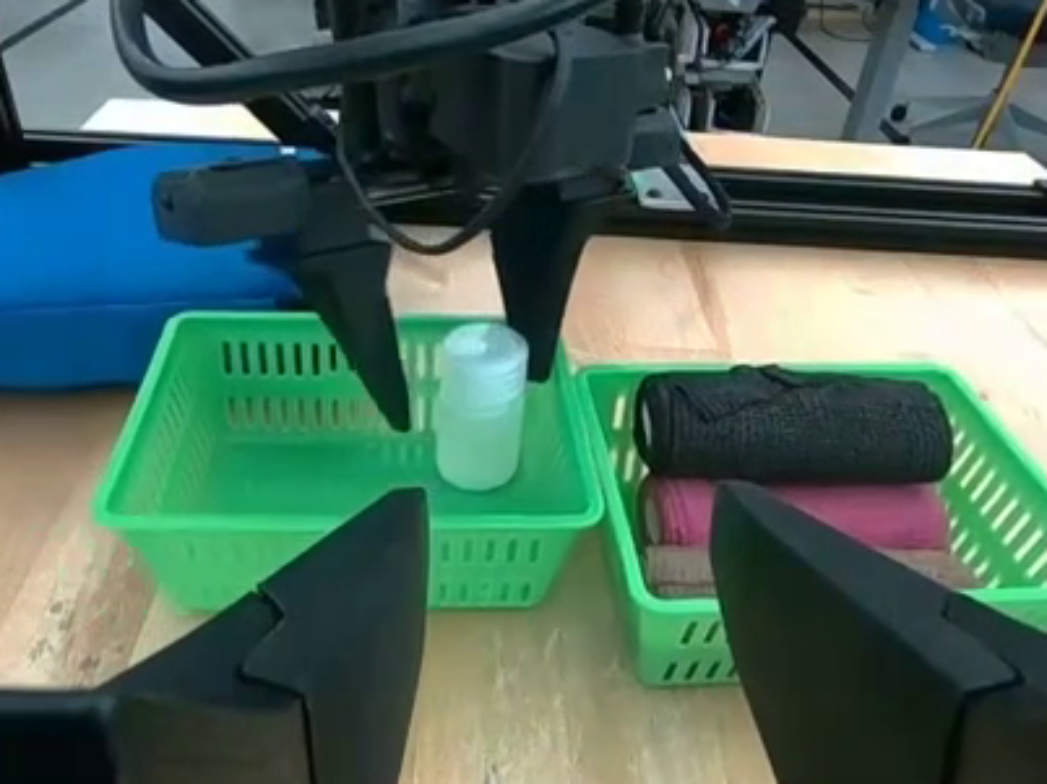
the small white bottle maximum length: 2.6in
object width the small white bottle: 1.3in
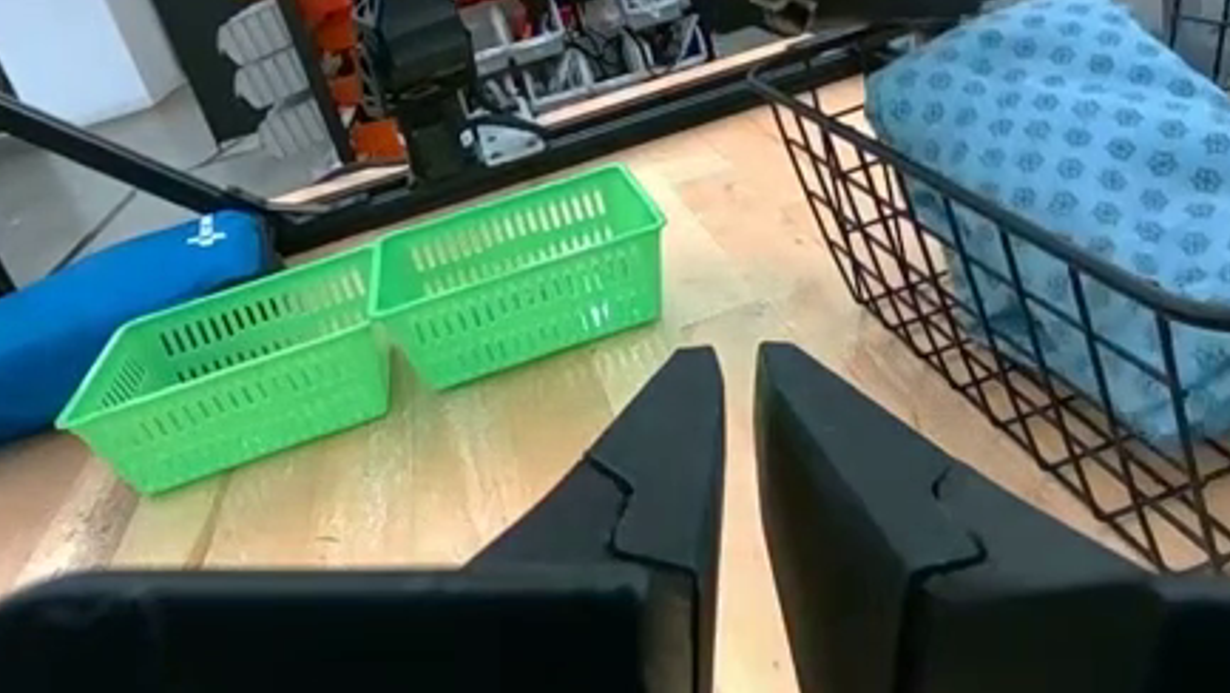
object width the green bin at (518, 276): 5.5in
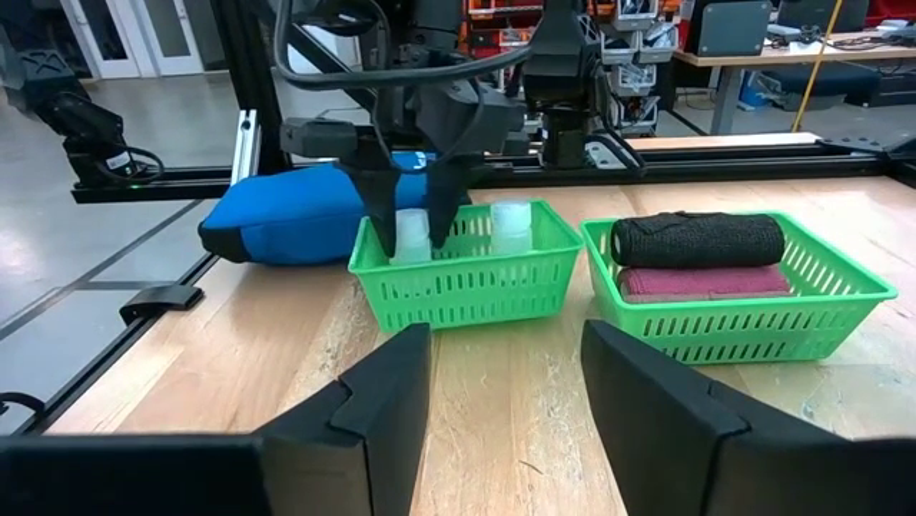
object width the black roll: 1.4in
